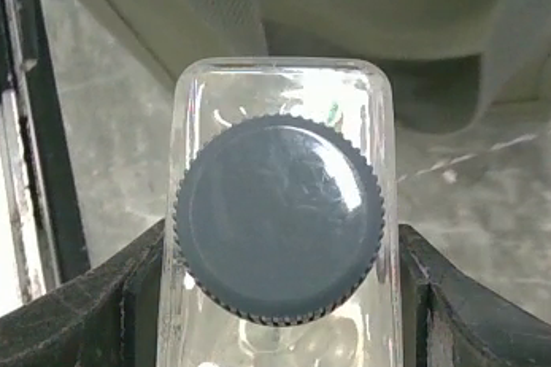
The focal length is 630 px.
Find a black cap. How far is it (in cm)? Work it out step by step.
Position in the image: (280, 205)
Edge pixels: (199, 153), (358, 285)
Size in the image = √((358 − 199)² + (285 − 153)²) = 207 px
Physical size ≈ 3.5 cm
Depth = focal length × physical size / size in the image = 630 × 3.5 / 207 = 10.7 cm
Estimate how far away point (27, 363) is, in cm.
5.2
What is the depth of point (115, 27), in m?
0.290
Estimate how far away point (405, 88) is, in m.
0.285
